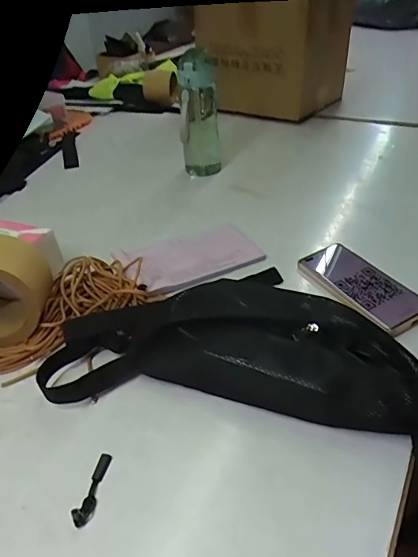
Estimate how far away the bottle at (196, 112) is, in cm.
81.6
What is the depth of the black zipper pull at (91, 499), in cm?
37.5
